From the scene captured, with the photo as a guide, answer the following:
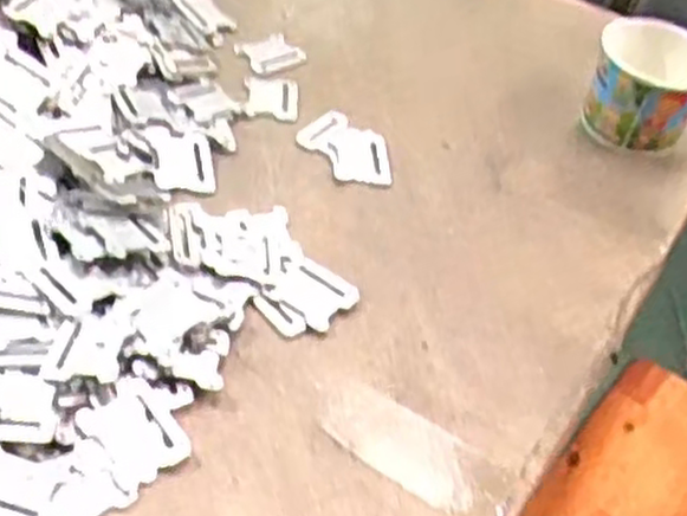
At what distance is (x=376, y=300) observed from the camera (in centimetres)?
59.4

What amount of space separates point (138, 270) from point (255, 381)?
10.4 cm

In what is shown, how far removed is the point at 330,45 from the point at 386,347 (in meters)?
0.341

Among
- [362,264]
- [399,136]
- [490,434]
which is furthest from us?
[399,136]

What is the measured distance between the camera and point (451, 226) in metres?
0.654

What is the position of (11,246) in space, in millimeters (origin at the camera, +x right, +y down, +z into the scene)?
(-207, -7, 559)

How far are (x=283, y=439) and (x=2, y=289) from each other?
191mm

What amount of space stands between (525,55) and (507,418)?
0.400 metres

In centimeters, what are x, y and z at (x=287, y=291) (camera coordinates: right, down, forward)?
(-3.6, 2.2, 58.1)

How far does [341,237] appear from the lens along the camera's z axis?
2.072ft

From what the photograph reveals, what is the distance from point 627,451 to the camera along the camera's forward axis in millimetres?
741

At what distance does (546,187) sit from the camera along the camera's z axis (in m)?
0.705

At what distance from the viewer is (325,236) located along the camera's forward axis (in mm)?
630

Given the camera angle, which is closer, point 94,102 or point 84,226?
point 84,226

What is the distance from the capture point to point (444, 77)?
78.3cm

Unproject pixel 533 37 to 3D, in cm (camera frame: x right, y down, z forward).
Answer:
(17.8, -20.7, 86.3)

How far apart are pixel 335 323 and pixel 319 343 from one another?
1.8cm

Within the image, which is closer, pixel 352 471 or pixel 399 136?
pixel 352 471

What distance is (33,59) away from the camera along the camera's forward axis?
0.652m

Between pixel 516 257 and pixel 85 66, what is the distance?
1.129ft

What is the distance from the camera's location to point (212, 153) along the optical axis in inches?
26.35

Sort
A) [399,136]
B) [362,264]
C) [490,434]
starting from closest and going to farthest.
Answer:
[490,434] → [362,264] → [399,136]
